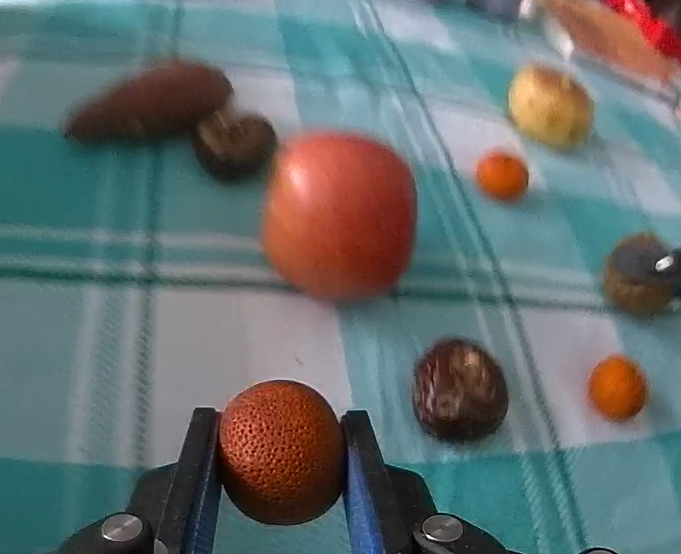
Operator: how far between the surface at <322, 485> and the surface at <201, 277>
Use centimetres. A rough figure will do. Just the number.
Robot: 13
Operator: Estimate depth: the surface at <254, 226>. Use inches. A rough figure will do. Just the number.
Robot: 10
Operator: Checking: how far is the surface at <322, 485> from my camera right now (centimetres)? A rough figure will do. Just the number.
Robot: 11
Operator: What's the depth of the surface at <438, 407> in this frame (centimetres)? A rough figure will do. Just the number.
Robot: 19
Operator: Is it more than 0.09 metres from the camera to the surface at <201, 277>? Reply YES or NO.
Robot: YES
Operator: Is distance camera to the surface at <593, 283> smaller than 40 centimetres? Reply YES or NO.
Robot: YES
